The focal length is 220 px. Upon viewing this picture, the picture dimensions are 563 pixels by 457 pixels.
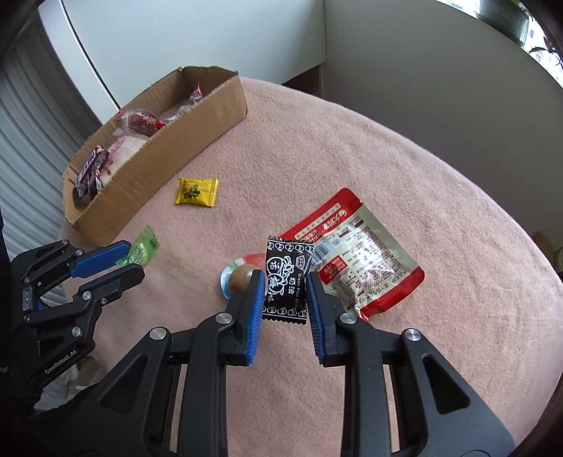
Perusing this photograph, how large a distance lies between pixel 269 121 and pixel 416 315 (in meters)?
0.252

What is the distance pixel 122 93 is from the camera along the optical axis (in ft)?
0.798

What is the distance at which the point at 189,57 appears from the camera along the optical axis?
0.963ft

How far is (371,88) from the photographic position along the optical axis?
549mm

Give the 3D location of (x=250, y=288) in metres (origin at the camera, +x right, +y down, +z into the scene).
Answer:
(-0.016, 0.033, 0.102)

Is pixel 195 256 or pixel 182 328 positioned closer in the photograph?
pixel 182 328

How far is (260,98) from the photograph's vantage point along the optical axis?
26.9 centimetres

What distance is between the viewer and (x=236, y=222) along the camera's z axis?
186mm

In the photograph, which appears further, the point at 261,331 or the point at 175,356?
the point at 261,331

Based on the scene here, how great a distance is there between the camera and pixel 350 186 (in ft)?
0.612

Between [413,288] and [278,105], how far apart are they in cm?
25.6

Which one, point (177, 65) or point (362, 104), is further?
point (362, 104)

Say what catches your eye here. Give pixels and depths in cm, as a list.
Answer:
- yellow candy [196,191]: 19.6 cm
- black cream plum candy [287,267]: 12.4 cm
- cardboard box [169,154]: 19.7 cm
- brown wrapped egg-shaped snack [239,280]: 14.5 cm

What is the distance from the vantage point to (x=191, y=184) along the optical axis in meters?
0.198

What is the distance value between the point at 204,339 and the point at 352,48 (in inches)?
28.92

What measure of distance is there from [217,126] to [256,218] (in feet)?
0.421

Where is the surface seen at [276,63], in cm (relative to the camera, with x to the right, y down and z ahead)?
(-1.8, -41.5, 45.5)

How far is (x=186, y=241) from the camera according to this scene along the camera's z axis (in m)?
0.181
